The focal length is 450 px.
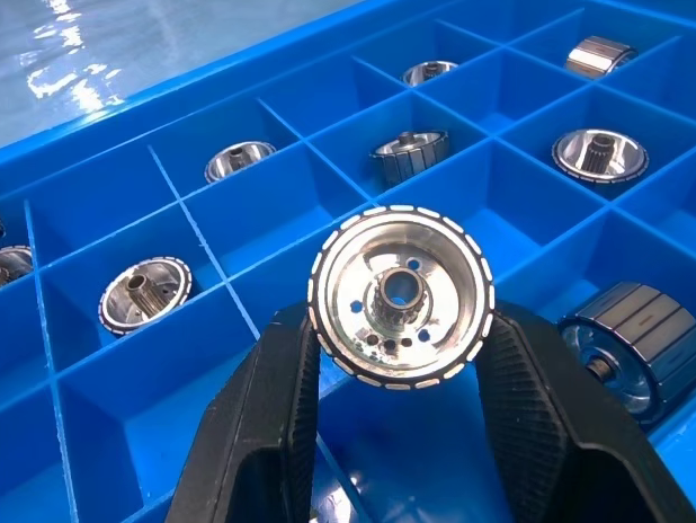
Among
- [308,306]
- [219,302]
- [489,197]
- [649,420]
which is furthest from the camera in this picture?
[489,197]

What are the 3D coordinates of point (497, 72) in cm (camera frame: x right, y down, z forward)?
(6.9, -8.8, 20.6)

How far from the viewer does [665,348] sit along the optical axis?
0.11 metres

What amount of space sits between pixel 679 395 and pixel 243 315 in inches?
4.64

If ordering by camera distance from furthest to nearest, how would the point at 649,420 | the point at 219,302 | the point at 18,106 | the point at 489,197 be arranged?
the point at 18,106
the point at 489,197
the point at 219,302
the point at 649,420

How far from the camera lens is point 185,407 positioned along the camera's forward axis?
0.487ft

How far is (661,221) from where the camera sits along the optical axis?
0.16m

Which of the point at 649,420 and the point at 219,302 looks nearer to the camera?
the point at 649,420

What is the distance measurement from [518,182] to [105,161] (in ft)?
0.54

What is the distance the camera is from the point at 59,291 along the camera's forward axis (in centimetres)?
15.4

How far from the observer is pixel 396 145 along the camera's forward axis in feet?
0.61

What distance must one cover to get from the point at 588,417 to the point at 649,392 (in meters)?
0.06

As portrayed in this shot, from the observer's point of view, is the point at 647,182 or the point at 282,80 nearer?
the point at 647,182

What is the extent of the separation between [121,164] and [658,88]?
231 mm

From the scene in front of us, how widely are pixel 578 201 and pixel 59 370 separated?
6.51 inches

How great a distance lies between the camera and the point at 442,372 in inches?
3.16

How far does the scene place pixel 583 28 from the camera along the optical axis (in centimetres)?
21.2

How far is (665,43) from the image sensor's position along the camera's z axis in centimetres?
18.0

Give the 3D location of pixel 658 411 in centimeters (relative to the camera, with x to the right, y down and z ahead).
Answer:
(7.5, 3.6, 10.7)

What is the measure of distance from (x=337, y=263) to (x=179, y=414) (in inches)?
3.66

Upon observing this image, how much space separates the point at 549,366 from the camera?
6.9 centimetres

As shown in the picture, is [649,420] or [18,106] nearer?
[649,420]

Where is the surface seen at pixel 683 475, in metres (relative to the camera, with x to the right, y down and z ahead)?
(0.060, 0.038, 0.079)
